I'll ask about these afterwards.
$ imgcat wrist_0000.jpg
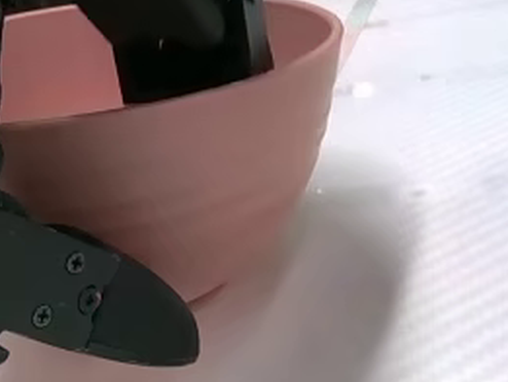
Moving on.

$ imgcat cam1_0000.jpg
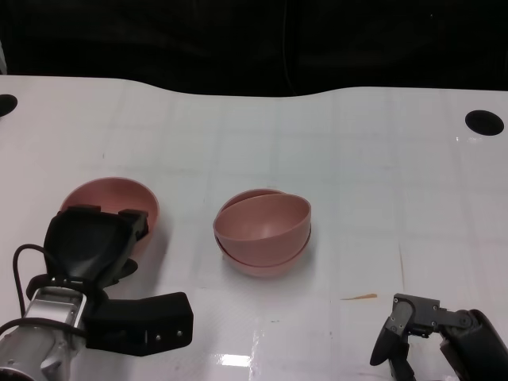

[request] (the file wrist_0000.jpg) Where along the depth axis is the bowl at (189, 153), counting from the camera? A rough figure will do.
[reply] 0.13 meters.
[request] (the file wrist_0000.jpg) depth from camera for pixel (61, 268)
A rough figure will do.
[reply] 0.11 meters.
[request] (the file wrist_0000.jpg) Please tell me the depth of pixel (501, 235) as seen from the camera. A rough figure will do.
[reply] 0.18 meters.
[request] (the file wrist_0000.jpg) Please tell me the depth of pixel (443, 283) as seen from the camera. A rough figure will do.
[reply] 0.17 meters.
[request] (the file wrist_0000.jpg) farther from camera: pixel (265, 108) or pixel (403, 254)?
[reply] Pixel (403, 254).
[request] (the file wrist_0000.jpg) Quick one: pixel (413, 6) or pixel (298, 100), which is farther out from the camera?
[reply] Pixel (413, 6).
